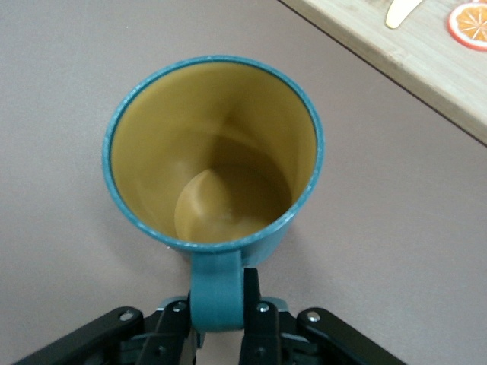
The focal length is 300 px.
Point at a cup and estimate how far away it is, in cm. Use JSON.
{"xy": [214, 144], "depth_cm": 17.5}
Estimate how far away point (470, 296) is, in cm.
19.1
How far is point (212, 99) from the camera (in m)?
0.138
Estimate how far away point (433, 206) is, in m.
0.217
